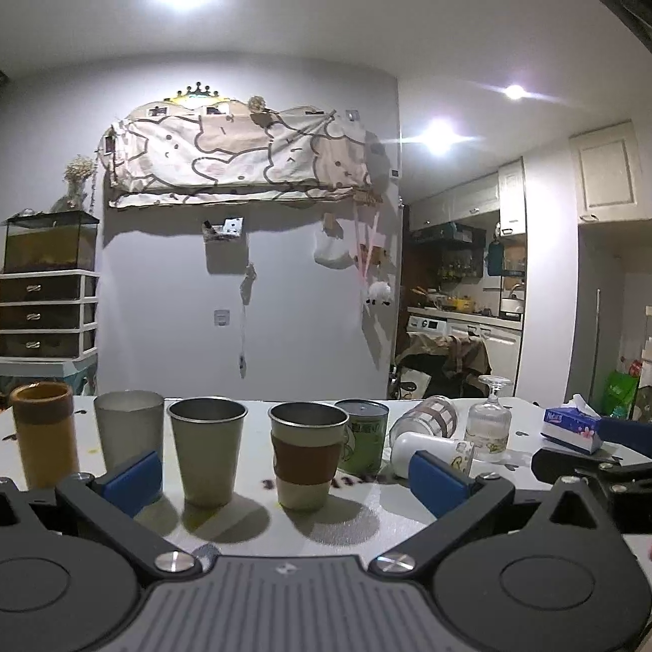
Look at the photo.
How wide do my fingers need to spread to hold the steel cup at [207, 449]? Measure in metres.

around 0.064 m

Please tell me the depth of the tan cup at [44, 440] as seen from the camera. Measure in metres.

around 0.312 m

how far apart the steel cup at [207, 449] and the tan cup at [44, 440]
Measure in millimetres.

around 168 mm

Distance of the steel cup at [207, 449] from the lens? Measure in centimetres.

around 34.9 cm

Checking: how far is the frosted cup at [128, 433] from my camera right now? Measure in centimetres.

around 33.2 cm

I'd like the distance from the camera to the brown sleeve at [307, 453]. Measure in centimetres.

around 35.1 cm

